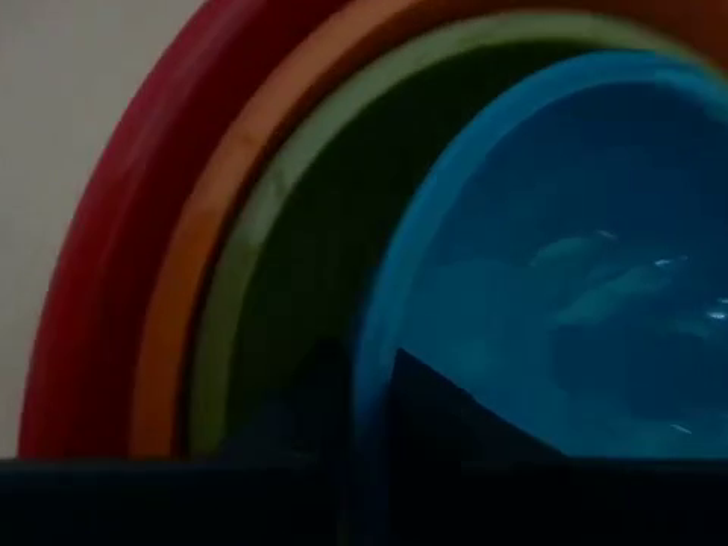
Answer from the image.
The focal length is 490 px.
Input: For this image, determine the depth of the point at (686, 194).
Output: 140 millimetres.
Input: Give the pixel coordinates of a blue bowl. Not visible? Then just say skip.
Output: (589, 258)
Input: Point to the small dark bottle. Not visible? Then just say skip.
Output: skip
